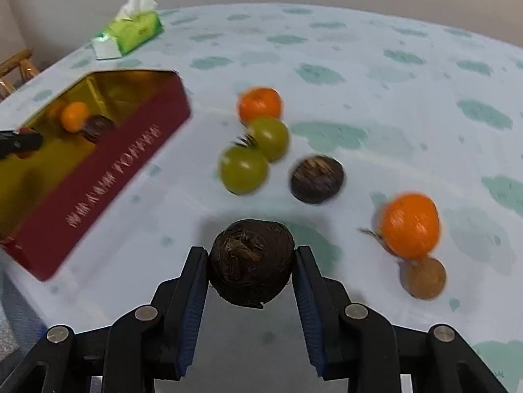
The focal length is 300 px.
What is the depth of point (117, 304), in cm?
17.2
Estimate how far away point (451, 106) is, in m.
0.27
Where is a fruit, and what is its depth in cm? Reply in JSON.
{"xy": [251, 261], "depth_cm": 10.9}
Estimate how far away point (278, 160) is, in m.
0.25
